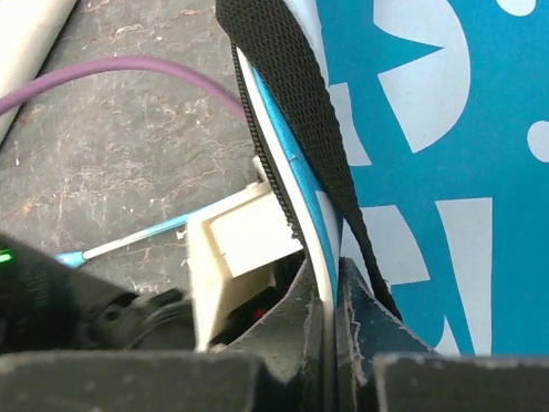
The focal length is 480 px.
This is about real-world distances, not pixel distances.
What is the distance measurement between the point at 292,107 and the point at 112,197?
1.199 feet

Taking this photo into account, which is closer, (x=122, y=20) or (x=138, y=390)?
(x=138, y=390)

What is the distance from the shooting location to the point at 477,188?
18.6 centimetres

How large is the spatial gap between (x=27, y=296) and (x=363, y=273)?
11.9cm

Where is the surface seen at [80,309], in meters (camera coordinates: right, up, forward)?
(-0.078, -0.042, 0.206)

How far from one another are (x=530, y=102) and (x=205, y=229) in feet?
0.471

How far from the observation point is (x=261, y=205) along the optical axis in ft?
0.584

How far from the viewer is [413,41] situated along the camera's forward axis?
187 mm

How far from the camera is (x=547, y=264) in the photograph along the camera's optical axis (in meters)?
0.183

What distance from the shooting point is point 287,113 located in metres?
0.119

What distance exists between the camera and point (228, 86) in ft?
1.261

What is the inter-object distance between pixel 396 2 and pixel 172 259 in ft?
0.909

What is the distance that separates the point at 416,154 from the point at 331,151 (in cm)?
7.4

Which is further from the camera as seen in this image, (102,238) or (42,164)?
(42,164)

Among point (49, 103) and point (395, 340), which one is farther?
point (49, 103)

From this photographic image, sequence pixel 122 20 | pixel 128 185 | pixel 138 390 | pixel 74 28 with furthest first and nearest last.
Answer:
pixel 74 28 > pixel 122 20 > pixel 128 185 > pixel 138 390

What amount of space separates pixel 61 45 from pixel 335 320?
0.532 m

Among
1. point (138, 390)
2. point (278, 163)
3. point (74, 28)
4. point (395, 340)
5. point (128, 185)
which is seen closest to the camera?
point (138, 390)

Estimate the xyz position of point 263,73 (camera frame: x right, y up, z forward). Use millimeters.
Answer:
(-2, 33, 120)

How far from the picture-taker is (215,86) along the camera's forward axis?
389mm

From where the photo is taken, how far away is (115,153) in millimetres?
458

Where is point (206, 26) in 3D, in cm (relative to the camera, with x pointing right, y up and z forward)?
(-5.5, 14.9, 40.7)

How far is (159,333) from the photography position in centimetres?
21.5
